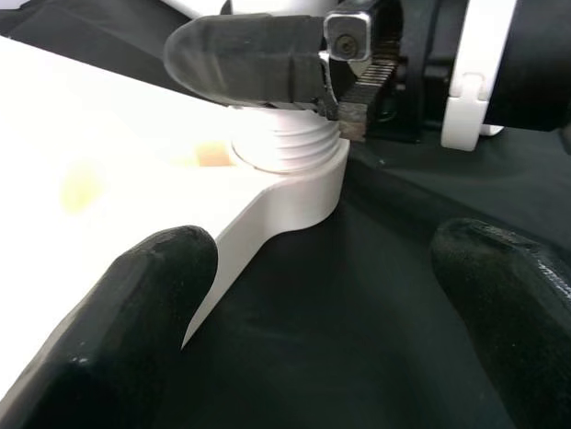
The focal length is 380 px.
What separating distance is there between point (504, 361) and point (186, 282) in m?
0.064

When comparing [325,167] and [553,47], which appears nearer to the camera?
[553,47]

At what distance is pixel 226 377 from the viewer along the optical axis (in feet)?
0.447

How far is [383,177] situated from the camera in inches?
8.14

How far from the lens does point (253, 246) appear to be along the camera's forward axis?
171 mm

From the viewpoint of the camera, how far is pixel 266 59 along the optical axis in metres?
0.105

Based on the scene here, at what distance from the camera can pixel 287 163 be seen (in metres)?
0.155

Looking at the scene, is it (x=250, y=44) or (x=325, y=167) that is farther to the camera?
(x=325, y=167)

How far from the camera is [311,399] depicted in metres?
0.129

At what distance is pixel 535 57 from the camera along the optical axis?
0.086 metres

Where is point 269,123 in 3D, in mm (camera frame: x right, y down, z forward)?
(-6, -35, 143)

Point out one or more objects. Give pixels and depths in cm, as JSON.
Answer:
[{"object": "socket", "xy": [294, 176], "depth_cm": 16.0}]

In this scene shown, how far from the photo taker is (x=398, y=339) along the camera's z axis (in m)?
0.141

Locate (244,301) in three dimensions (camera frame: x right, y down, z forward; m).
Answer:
(-0.017, 0.037, 0.159)

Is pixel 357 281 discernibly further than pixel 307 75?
Yes

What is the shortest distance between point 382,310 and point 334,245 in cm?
4.0

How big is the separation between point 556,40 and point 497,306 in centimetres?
6.2

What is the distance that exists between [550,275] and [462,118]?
0.054 meters
